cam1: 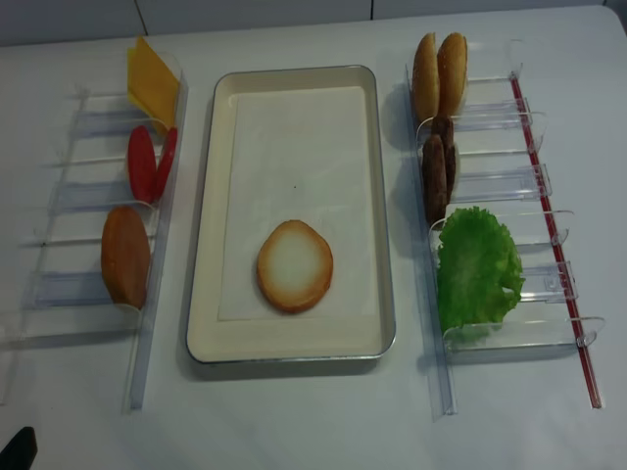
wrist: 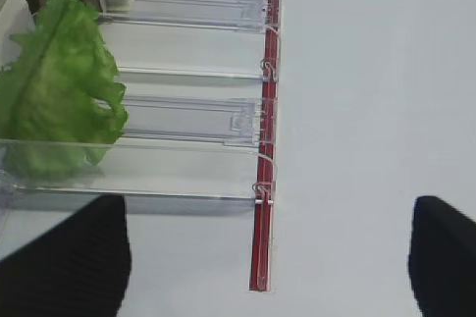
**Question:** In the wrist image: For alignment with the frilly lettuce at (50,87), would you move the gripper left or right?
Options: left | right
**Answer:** left

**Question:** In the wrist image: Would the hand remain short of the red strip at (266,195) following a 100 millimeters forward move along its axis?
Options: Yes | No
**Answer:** Yes

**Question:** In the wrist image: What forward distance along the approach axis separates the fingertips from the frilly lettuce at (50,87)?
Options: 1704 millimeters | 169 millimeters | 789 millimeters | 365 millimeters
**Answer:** 169 millimeters

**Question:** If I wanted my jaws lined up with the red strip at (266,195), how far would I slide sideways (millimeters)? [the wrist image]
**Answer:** Left: 3 millimeters.

